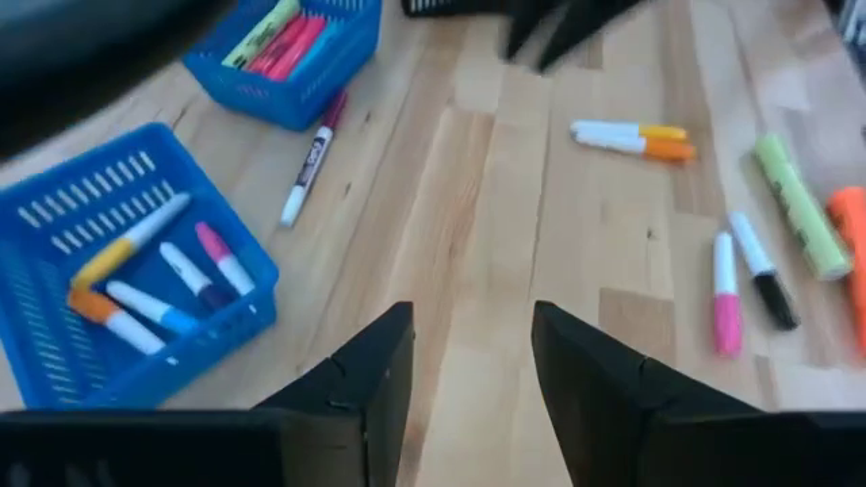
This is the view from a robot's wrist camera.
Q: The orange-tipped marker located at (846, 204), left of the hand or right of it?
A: right
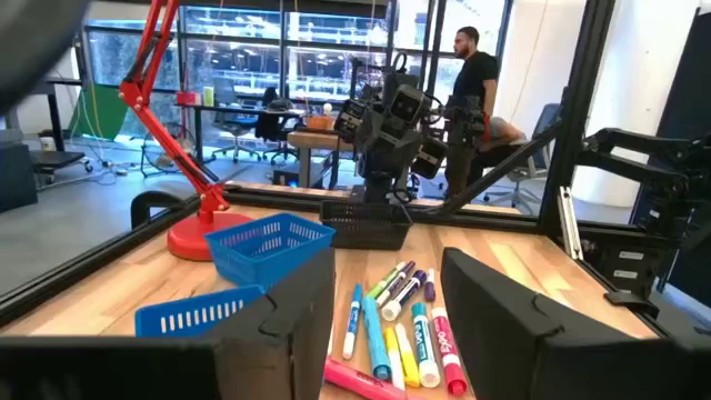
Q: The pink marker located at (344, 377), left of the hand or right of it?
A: left
